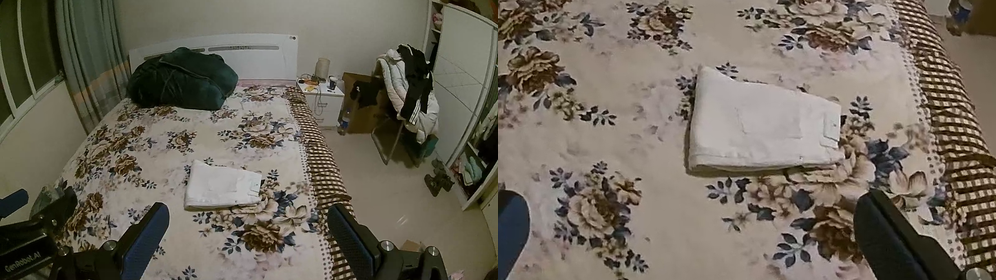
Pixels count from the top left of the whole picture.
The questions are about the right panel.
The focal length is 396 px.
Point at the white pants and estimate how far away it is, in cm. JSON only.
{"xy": [760, 120], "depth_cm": 78.5}
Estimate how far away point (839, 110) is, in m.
0.796
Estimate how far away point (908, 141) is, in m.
0.754
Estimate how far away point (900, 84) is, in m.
0.874
